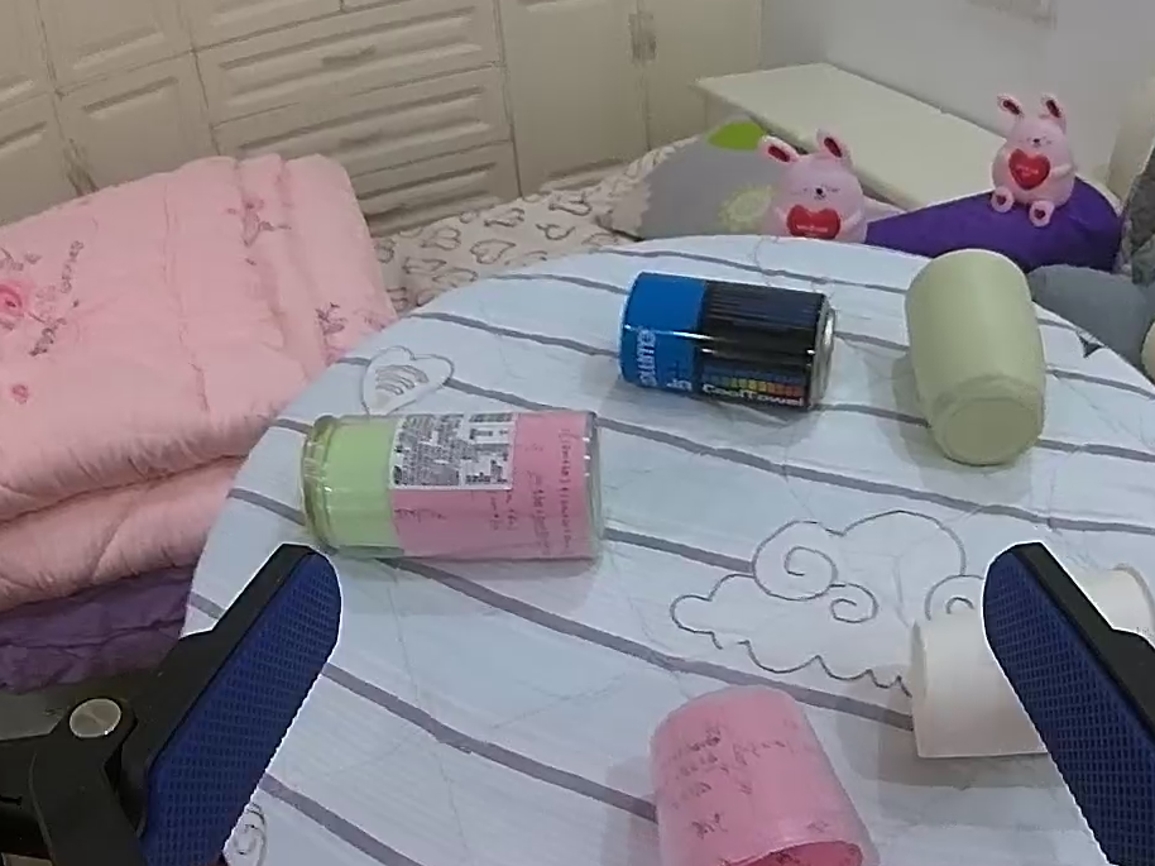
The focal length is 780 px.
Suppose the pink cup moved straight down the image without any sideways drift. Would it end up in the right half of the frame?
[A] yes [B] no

A

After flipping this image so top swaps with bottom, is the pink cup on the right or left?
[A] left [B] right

B

